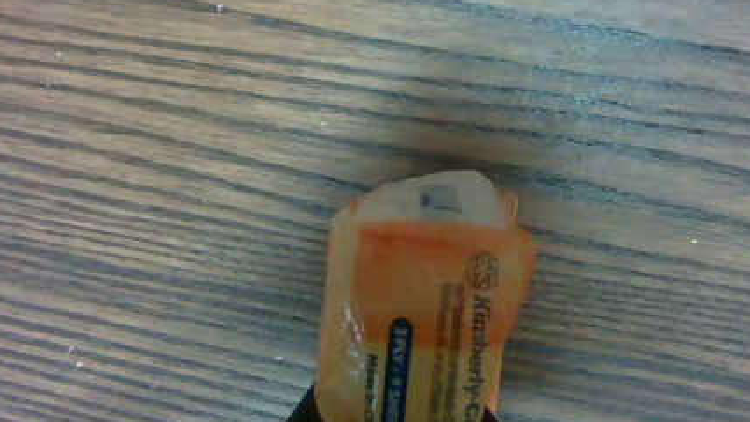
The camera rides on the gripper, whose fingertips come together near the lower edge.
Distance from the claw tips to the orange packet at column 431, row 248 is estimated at 4.2 cm.
